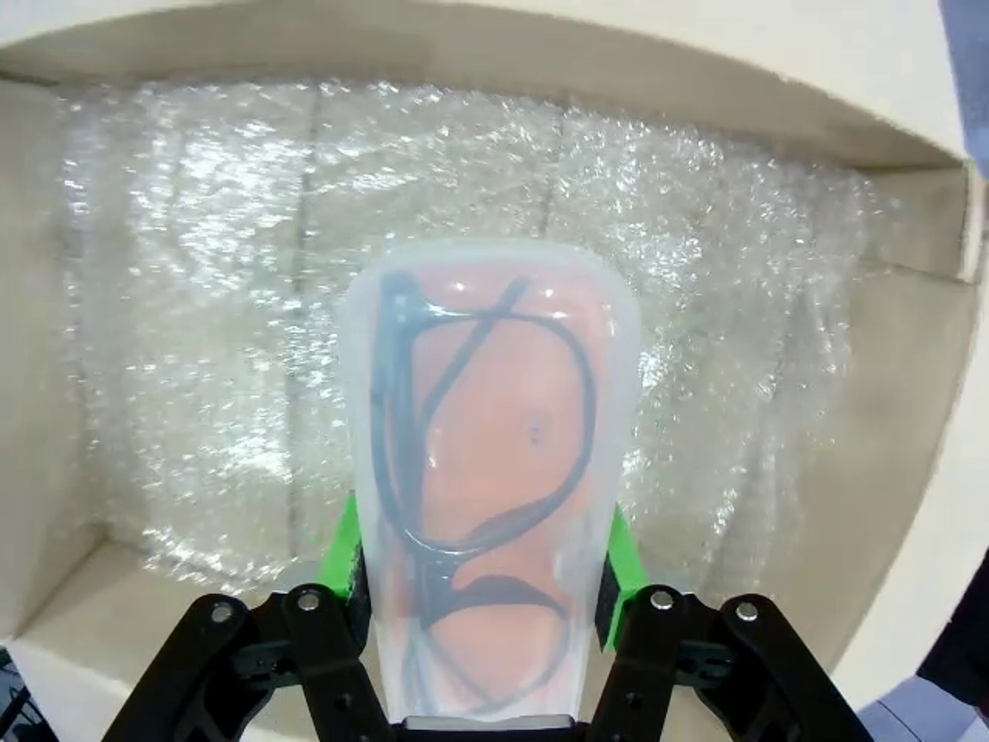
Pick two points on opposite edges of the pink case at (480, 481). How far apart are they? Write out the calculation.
Physical size ≈ 5.5 cm
Endpoints: (357, 481), (617, 481)
Apparent size = 617 − 357 = 260 px
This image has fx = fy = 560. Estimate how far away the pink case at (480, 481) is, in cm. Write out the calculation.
Distance = focal length × physical size ÷ apparent size = 560 × 5.5 ÷ 260 = 11.8 cm
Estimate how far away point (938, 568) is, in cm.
16.7
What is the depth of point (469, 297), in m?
0.106
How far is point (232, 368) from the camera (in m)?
0.229
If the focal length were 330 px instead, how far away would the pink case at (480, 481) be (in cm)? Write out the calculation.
Distance = focal length × physical size ÷ apparent size = 330 × 5.5 ÷ 260 = 7.0 cm
